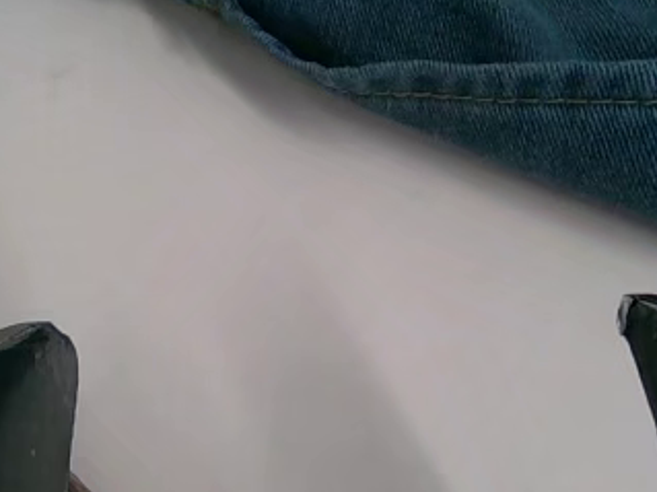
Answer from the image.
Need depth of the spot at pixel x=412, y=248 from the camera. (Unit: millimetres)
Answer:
The estimated depth of the spot at pixel x=412, y=248 from the camera is 176 millimetres.
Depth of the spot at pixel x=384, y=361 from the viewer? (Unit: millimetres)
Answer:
The image puts the spot at pixel x=384, y=361 at a depth of 160 millimetres.
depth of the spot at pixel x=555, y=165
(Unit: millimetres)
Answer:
Along the camera's viewing axis, the spot at pixel x=555, y=165 is 174 millimetres out.
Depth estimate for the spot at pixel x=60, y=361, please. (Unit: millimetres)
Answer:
The spot at pixel x=60, y=361 sits 93 millimetres from the camera.
